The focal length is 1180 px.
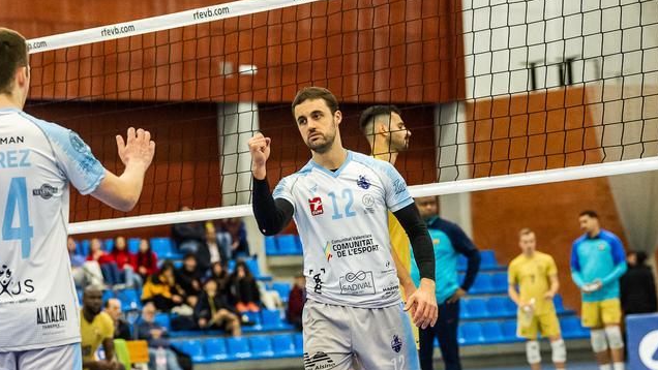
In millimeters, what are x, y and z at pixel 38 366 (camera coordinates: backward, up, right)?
(-4459, -690, -1103)

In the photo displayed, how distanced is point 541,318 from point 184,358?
18.4 feet

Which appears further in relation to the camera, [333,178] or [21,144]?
[333,178]

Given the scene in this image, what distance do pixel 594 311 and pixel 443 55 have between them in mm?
10528

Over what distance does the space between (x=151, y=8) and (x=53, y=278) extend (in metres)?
19.4

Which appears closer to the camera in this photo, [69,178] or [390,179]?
[69,178]

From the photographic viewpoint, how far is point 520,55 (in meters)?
23.6

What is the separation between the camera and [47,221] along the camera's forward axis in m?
4.51

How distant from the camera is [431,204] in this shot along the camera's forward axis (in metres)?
11.5

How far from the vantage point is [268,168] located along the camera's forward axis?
21.9 metres

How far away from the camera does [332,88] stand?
22.4m

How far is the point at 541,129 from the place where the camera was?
25201 millimetres

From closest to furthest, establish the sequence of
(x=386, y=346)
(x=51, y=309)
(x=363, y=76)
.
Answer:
(x=51, y=309)
(x=386, y=346)
(x=363, y=76)

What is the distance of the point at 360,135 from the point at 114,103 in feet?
15.9

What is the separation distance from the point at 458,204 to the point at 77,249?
9.17 m

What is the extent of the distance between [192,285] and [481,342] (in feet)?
19.3

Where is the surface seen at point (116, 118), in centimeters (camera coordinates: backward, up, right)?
(-2240, 127, -404)

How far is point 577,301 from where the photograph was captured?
2587 centimetres

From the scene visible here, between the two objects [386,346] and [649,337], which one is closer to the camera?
[386,346]

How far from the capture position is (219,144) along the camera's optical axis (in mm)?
24306

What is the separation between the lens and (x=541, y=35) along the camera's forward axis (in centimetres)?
2345

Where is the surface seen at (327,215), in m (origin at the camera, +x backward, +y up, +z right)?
(-6.26, -0.16, -0.01)

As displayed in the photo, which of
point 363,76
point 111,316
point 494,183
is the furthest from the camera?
point 363,76
